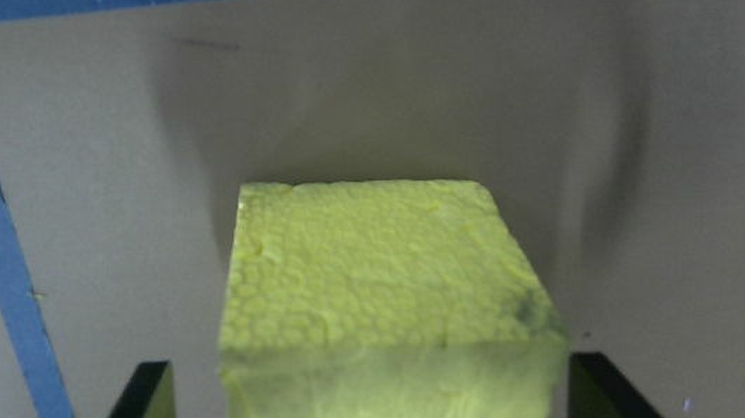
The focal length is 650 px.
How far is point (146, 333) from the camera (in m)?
0.17
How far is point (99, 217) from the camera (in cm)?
16.0
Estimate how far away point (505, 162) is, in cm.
15.9
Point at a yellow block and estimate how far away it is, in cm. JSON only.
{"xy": [393, 333], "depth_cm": 10.7}
